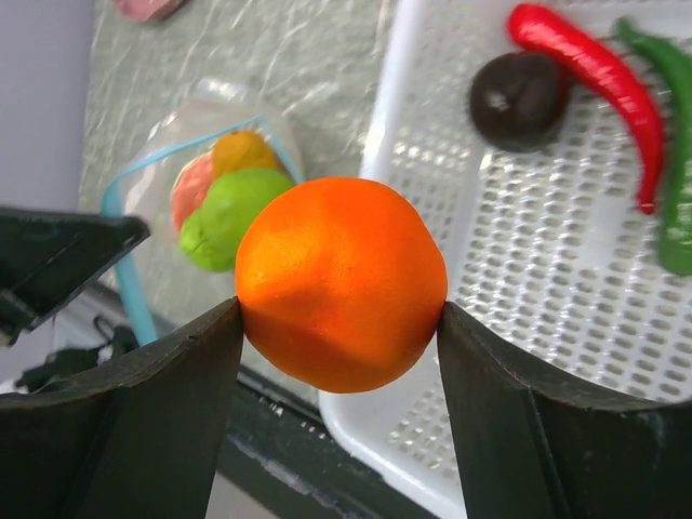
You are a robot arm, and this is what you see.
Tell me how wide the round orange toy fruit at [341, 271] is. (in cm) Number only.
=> 6.9
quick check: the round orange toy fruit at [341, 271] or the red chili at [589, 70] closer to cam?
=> round orange toy fruit
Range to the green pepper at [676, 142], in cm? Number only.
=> 24.3
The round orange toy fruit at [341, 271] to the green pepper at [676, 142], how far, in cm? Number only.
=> 23.5
